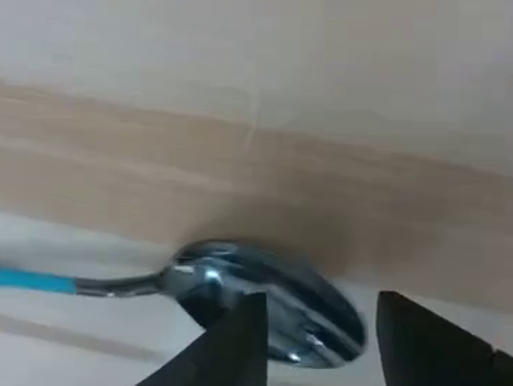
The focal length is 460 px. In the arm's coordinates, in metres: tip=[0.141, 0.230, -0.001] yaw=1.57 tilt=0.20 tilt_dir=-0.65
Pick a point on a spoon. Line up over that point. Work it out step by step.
Spoon: pixel (299, 310)
Where the gripper would land: (323, 308)
Offset right in the image ≈ -0.006 m
Offset up in the image ≈ -0.001 m
Image right, in the arm's axes = (cos(yaw), sin(yaw)) = (cos(1.57), sin(1.57)) = (0.001, 1.000)
Image up, in the arm's axes = (-sin(yaw), cos(yaw)) = (-1.000, 0.001)
Move = offset right × image right + offset up × image up = -0.006 × (0.001, 1.000) + (-0.001) × (-1.000, 0.001) = (0.001, -0.006) m
Goal = tip + move = (0.141, 0.230) + (0.001, -0.006) = (0.142, 0.224) m
Length of the move = √(0.001² + (-0.006)²) = 0.006 m
Lined up already (within 0.02 m)? 0.006 < 0.02, so yes
